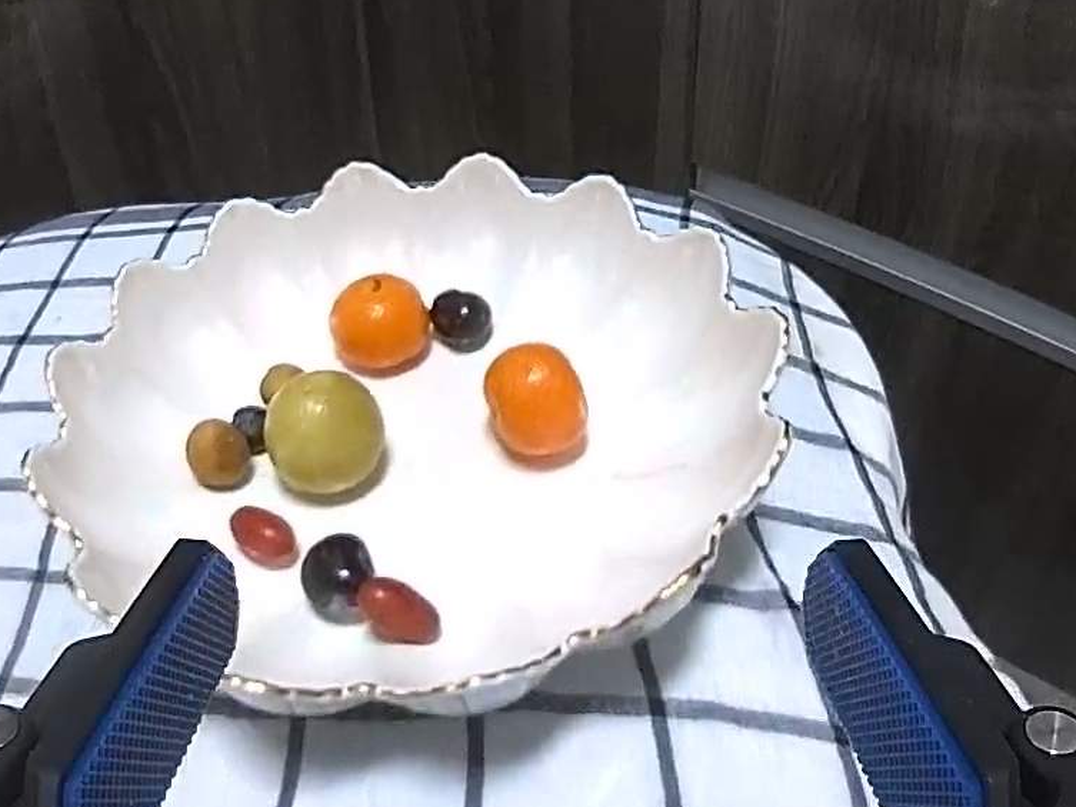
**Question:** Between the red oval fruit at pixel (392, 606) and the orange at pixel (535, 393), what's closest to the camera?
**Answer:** the red oval fruit

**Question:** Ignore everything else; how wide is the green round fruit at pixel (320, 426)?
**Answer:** 0.046 m

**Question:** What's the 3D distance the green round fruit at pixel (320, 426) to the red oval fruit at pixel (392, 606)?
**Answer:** 0.079 m

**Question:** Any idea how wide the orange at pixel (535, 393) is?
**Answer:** 0.036 m

